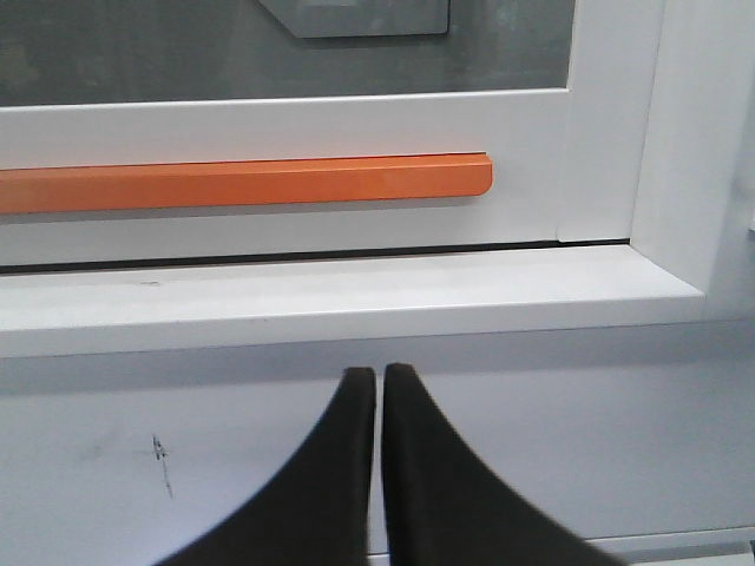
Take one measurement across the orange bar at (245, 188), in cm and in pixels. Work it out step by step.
Physical span ≈ 2.7 cm
Edge pixels: (245, 162), (246, 204)
Span in the image = sqrt((246 - 245)^2 + (204 - 162)^2) = 42 px
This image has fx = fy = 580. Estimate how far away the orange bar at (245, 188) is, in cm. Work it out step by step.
Distance from the camera = focal length * physical span / span in the image = 580 * 2.7 / 42 = 37.3 cm
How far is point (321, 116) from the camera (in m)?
0.369
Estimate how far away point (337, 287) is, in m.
0.376
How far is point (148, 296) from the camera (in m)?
0.356
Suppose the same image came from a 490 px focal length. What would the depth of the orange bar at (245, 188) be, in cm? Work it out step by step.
Distance from the camera = focal length * physical span / span in the image = 490 * 2.7 / 42 = 31.5 cm
